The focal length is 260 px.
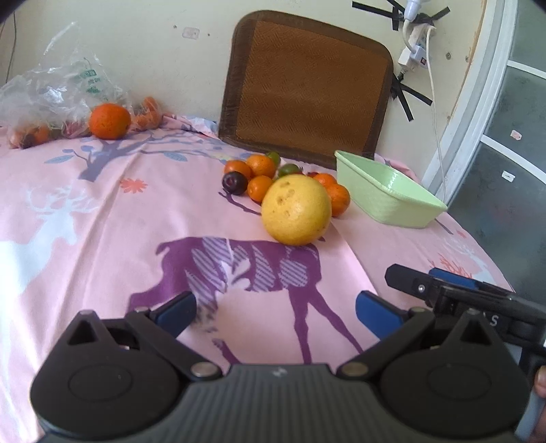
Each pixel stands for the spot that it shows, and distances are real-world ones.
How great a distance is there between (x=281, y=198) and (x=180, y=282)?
106 mm

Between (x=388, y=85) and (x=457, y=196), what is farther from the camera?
(x=457, y=196)

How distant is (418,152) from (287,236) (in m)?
0.66

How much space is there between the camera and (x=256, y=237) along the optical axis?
0.23m

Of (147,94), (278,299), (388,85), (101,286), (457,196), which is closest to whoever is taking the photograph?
(101,286)

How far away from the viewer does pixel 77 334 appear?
62 mm

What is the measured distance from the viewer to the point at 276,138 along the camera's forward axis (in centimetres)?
54.0

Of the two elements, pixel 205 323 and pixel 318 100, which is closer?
pixel 205 323

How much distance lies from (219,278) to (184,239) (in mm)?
48

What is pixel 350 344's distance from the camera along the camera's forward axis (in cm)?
16.5

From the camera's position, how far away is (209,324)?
147 mm

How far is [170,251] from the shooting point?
0.600 ft

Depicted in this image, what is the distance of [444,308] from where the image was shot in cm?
12.3

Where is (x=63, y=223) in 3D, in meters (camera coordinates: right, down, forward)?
(-0.185, -0.010, 0.159)

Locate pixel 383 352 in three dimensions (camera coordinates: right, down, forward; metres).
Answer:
(0.030, 0.034, 0.064)

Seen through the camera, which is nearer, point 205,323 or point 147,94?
point 205,323

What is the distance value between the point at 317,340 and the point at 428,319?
3.77 inches

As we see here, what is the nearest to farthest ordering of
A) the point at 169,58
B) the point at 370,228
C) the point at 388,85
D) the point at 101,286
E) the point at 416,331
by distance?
the point at 416,331, the point at 101,286, the point at 370,228, the point at 169,58, the point at 388,85

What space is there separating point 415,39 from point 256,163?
537 millimetres

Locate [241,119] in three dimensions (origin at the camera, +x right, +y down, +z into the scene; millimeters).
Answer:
(-84, -251, 511)

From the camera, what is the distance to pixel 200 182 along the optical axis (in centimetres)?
28.7

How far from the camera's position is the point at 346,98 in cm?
51.6

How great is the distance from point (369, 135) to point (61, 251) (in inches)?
25.39
